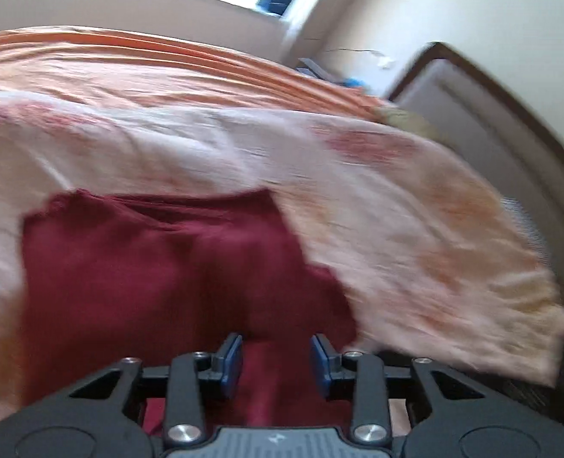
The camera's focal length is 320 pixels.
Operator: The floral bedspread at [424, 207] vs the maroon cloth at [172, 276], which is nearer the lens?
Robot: Closer: the maroon cloth
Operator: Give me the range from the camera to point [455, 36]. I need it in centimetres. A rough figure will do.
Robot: That's 142 cm.
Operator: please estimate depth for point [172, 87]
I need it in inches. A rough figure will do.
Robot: Estimated at 28 in.
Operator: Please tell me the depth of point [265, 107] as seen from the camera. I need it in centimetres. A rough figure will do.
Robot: Somewhere near 84 cm.
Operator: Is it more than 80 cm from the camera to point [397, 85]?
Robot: yes
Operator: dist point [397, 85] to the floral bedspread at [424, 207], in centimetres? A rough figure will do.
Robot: Best guess: 143 cm.
